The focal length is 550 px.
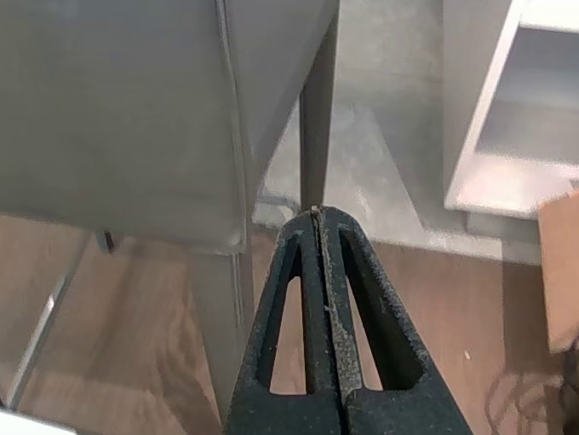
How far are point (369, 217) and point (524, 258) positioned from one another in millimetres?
299

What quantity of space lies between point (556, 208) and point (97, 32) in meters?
0.843

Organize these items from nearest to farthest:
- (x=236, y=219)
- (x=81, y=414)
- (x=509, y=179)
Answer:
(x=236, y=219)
(x=81, y=414)
(x=509, y=179)

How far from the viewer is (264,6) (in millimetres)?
497

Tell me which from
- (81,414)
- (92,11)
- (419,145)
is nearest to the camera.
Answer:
(92,11)

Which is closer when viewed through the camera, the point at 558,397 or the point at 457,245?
the point at 558,397

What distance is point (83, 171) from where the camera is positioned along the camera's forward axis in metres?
0.315

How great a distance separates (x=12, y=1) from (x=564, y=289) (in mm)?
772

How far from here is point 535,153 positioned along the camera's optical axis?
42.21 inches

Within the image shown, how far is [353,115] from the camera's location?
4.326 ft

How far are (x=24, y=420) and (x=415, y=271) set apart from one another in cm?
68.8

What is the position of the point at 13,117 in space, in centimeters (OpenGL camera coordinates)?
(-15.0, 5.4, -29.4)

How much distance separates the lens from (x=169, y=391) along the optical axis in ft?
2.749

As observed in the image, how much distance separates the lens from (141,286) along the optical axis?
0.968m

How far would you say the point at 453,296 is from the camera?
3.177ft

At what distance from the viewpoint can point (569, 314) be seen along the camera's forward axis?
0.749 m

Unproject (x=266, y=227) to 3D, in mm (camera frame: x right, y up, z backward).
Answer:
(-47, -21, -1087)

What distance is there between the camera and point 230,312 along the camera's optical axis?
39.5 centimetres

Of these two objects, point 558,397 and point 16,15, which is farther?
point 558,397

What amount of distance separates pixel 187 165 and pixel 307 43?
0.219 meters

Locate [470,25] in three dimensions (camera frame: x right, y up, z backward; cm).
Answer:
(32.9, 35.0, -102.4)

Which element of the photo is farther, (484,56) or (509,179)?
(509,179)

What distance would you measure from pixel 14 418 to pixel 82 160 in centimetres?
38.6
